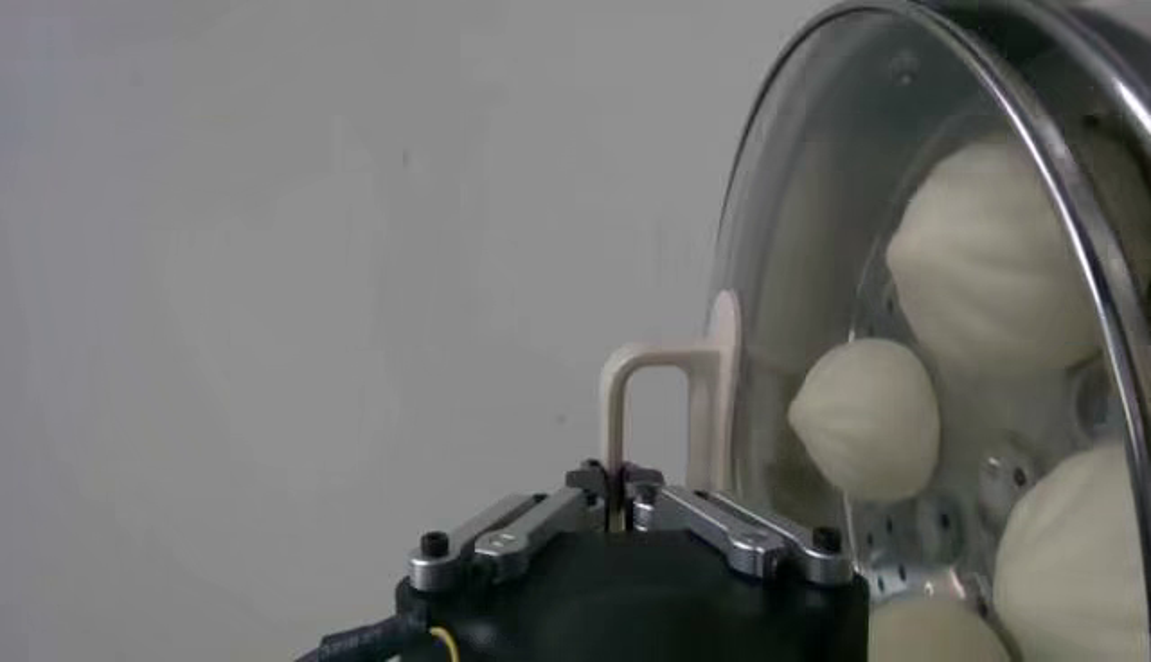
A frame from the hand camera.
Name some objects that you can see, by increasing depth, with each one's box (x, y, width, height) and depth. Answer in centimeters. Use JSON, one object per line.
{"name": "white steamed bun", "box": [993, 444, 158, 218], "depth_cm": 12.9}
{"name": "white steamed bun", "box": [788, 338, 153, 164], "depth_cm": 25.7}

